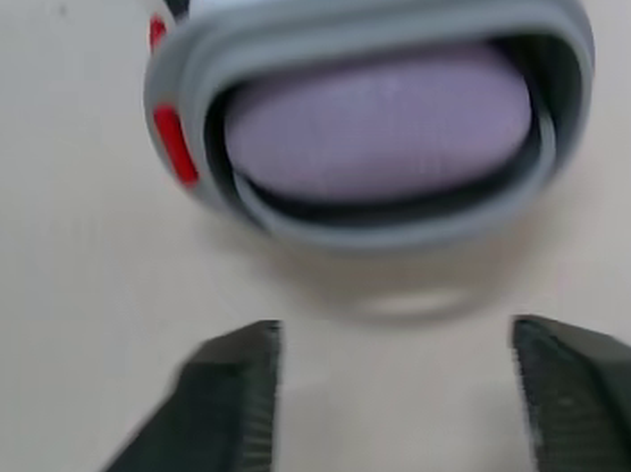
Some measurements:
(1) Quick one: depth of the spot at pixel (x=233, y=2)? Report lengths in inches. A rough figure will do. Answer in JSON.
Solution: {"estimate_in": 4}
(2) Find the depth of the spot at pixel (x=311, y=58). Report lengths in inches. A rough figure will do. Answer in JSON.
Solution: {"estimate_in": 4}
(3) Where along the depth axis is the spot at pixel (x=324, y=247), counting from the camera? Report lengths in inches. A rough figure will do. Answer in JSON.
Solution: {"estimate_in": 4}
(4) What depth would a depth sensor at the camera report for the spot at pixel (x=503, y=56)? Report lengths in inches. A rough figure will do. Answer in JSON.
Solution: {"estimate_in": 4}
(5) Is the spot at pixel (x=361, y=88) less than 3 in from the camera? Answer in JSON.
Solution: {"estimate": false}
